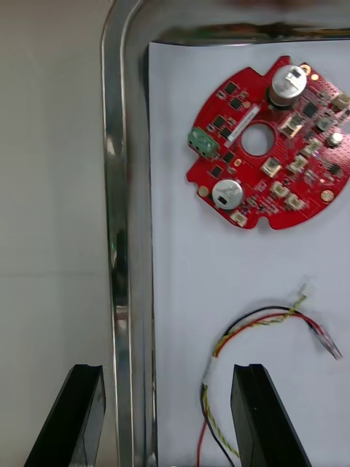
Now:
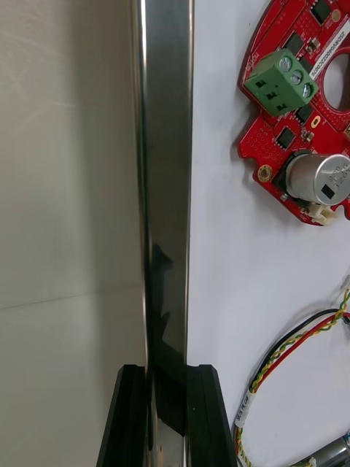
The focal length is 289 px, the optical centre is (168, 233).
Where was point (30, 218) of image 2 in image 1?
[334, 216]
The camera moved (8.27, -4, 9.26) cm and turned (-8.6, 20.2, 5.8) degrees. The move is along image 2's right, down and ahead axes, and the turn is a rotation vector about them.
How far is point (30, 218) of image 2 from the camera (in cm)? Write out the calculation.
Same point in image 1: (334, 216)
Lens distortion: small
Corrected for the turn = (334, 216) rotated by (8.6, -20.2, -5.8) degrees = (215, 166)
Parallax in x = 215 − 30 = 185 px
Pixels from centre = 215 − 168 = 47 px
Depth = (focal length × move right − pixels from centre × move ahead) ÷ parallax = (289 × 8.27 − 47 × 9.26) ÷ 185 = (2390.03 − 435.22) ÷ 185 = 1954.81 ÷ 185 = 10.6 cm
